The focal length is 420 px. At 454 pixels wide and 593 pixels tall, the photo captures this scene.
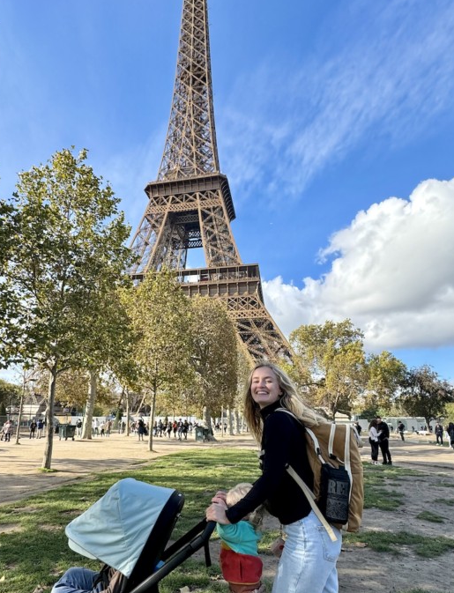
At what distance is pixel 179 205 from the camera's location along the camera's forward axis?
51348 millimetres

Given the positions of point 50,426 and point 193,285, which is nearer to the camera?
point 50,426

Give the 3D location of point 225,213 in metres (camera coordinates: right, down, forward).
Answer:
(-0.42, -9.03, 49.66)

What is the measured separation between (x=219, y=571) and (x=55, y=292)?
9.42 meters

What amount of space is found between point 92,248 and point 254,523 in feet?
37.8

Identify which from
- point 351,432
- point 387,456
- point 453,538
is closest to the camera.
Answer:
point 351,432

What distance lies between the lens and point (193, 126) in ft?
195

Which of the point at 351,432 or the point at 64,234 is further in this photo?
the point at 64,234

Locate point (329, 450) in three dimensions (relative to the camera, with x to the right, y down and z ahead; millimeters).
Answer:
(493, 753, 2025)

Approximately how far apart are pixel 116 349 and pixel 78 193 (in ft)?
16.8

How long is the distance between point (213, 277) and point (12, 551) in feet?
142

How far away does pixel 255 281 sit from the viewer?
45777 millimetres

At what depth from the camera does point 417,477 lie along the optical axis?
12.5m

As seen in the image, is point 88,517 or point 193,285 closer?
point 88,517

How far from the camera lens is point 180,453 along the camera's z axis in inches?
718

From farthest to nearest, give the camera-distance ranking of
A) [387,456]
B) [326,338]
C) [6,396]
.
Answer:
[6,396] → [326,338] → [387,456]

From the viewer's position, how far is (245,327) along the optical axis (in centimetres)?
4458

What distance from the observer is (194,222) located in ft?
188

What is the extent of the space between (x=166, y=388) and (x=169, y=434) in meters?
18.7

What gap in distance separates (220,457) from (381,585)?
12373mm

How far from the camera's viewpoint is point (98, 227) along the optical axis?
1274 centimetres

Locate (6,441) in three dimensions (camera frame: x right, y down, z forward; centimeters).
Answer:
(-1445, 947, 2561)

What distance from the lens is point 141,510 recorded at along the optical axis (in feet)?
6.70
